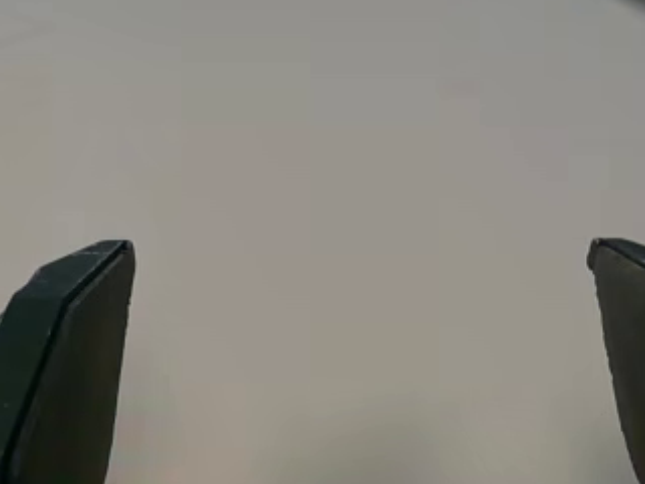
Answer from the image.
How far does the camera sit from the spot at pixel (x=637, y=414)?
10.9 cm
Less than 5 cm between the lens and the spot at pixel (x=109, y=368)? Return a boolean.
false
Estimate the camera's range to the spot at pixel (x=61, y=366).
9.7 cm
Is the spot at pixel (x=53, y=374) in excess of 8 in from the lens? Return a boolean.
false
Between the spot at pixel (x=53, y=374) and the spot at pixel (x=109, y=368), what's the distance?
2.2 cm
